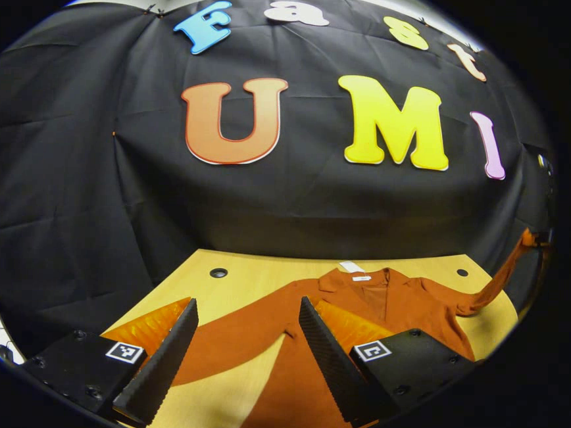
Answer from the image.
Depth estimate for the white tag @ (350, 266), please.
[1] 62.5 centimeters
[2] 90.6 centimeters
[1] 62.5 centimeters
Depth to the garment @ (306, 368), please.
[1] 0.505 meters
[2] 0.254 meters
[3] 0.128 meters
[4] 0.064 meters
[2] 0.254 meters
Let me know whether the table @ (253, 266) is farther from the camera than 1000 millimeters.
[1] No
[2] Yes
[1] No
